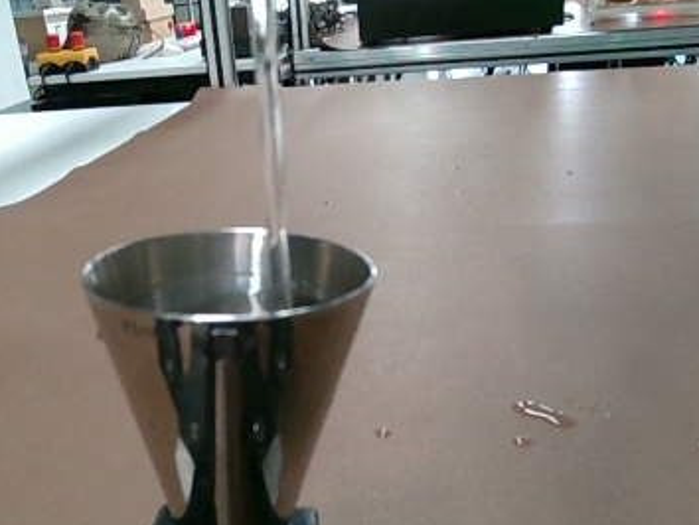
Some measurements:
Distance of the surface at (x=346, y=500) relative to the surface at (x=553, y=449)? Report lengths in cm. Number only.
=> 9.0
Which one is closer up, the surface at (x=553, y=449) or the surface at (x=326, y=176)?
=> surface at (x=553, y=449)
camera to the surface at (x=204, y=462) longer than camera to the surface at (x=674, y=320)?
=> No
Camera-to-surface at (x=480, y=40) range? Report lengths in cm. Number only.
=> 187.7
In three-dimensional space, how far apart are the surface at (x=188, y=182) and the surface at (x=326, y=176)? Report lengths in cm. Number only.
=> 14.4
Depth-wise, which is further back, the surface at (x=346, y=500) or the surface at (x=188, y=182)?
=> surface at (x=188, y=182)
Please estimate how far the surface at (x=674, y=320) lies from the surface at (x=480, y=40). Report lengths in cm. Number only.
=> 156.5
